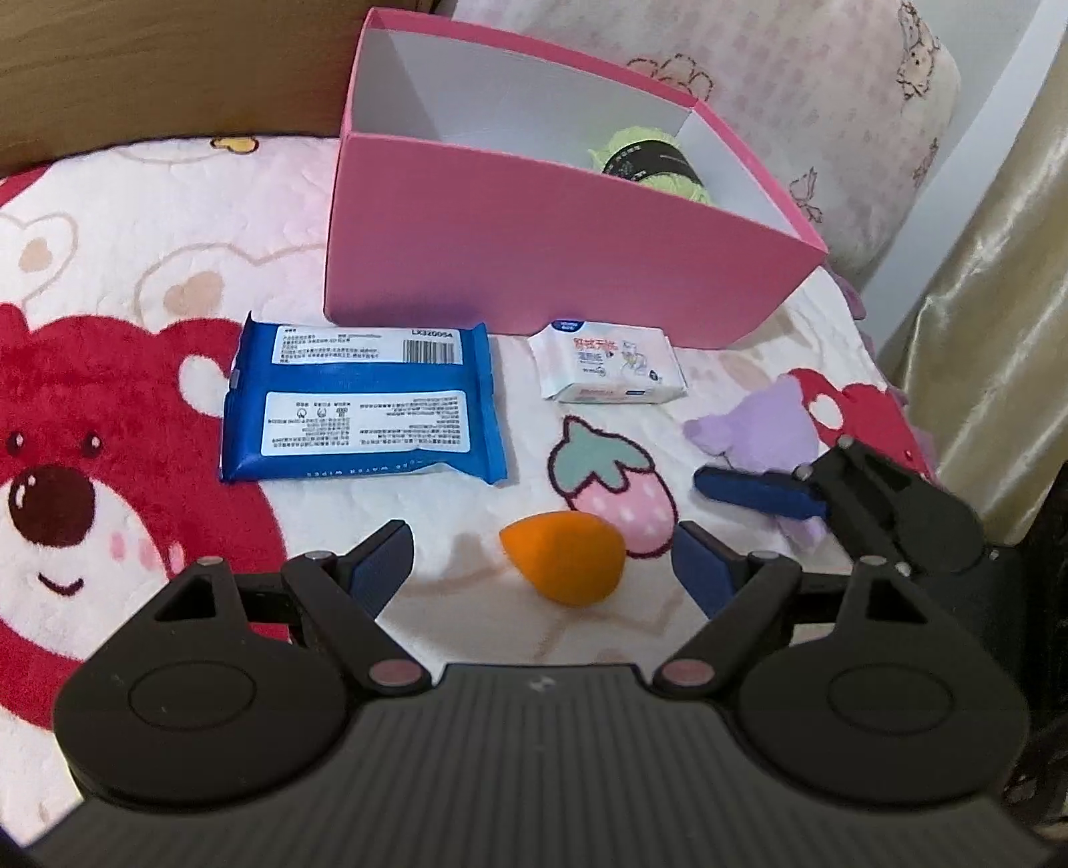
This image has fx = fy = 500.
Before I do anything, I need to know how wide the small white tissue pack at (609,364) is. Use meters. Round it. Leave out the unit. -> 0.05
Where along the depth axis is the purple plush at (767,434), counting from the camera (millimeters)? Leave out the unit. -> 270
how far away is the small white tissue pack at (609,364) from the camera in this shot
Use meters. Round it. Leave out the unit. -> 0.27
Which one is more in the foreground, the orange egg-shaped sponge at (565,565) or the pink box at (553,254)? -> orange egg-shaped sponge
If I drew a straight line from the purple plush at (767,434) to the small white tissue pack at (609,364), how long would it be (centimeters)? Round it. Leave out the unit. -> 10
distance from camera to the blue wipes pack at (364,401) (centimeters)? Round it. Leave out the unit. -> 21
